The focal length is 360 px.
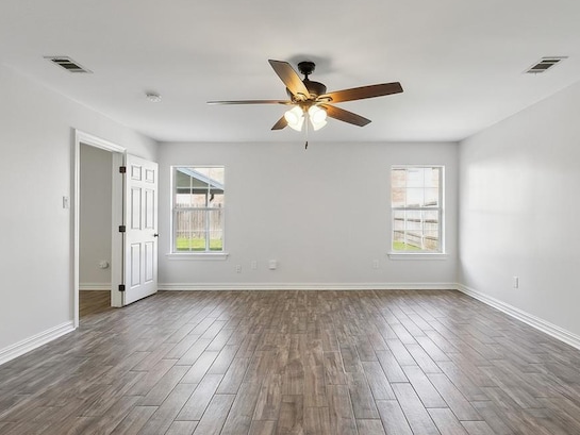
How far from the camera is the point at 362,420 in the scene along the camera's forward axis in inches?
82.4

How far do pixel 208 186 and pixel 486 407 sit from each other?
5.12 meters

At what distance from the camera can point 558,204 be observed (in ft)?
12.4

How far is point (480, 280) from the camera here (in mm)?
5415

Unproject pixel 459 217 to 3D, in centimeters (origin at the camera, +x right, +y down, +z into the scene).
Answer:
(288, 0, 613)

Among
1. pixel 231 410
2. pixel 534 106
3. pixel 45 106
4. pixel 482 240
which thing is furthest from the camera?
pixel 482 240

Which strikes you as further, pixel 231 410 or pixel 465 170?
pixel 465 170

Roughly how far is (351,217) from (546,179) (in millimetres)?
2833

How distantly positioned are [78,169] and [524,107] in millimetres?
5232

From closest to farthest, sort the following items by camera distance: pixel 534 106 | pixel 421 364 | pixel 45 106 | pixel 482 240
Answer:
pixel 421 364 < pixel 45 106 < pixel 534 106 < pixel 482 240

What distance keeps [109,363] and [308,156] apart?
434 centimetres

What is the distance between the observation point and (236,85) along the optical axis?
345 centimetres

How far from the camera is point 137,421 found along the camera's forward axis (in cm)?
207

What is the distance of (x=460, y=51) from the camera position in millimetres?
2805

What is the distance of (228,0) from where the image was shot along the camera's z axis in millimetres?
2117

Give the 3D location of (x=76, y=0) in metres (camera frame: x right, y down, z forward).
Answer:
(-1.27, -1.29, 2.09)

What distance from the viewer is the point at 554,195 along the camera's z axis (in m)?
3.82

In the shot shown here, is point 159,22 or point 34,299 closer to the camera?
point 159,22

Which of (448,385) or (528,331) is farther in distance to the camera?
(528,331)

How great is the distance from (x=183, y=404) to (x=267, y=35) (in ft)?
8.37

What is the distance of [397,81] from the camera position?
338 cm

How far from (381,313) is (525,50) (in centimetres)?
313

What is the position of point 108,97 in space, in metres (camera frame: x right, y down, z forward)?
(-1.97, -1.30, 3.80)
